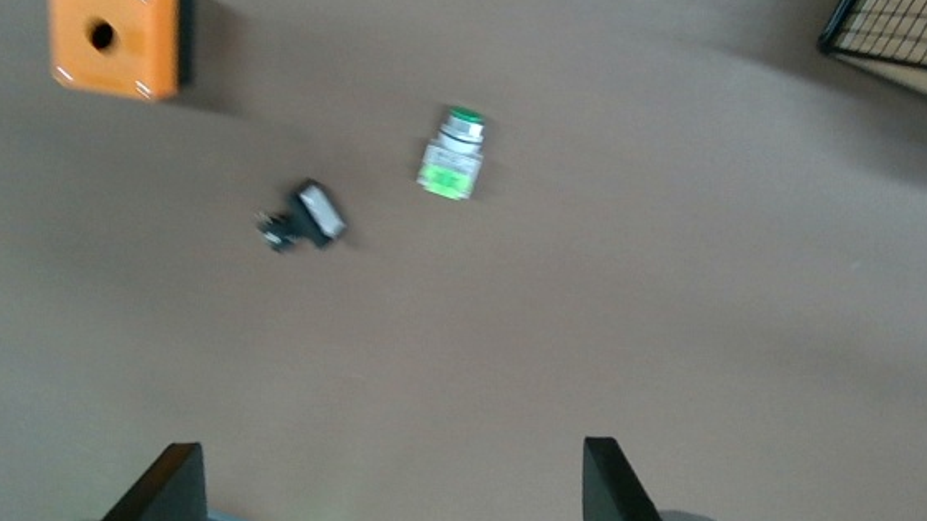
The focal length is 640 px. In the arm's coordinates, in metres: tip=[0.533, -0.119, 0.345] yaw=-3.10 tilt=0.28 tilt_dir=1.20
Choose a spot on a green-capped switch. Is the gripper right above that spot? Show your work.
Green-capped switch: at (453, 159)
Going straight down, the gripper lands at: (474, 144)
Offset right in the picture ≈ -0.014 m
Offset up in the picture ≈ -0.010 m
Picture right, in the arm's axes = (cos(yaw), sin(yaw)) = (cos(-3.10), sin(-3.10)) = (-0.999, -0.042)
Picture up, in the arm's axes = (-sin(yaw), cos(yaw)) = (0.042, -0.999)
Move = offset right × picture right + offset up × picture up = -0.014 × (-0.999, -0.042) + (-0.010) × (0.042, -0.999) = (0.014, 0.011) m
Target = tip + move = (0.533, -0.119) + (0.014, 0.011) = (0.547, -0.108) m
Length of the move = √(0.014² + 0.011²) = 0.018 m
Lined up (within 0.02 m)? 0.018 < 0.02, so yes
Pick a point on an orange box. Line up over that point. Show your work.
Orange box: at (119, 38)
Going straight down, the gripper lands at: (474, 144)
Offset right in the picture ≈ -0.237 m
Offset up in the picture ≈ 0.083 m
Picture right, in the arm's axes = (cos(yaw), sin(yaw)) = (cos(-3.10), sin(-3.10)) = (-0.999, -0.042)
Picture up, in the arm's axes = (-sin(yaw), cos(yaw)) = (0.042, -0.999)
Move = offset right × picture right + offset up × picture up = -0.237 × (-0.999, -0.042) + 0.083 × (0.042, -0.999) = (0.240, -0.073) m
Target = tip + move = (0.533, -0.119) + (0.240, -0.073) = (0.773, -0.192) m
Length of the move = √(0.240² + (-0.073)²) = 0.251 m
Lined up to begin with (within 0.02 m)? 0.251 ≥ 0.02, so no
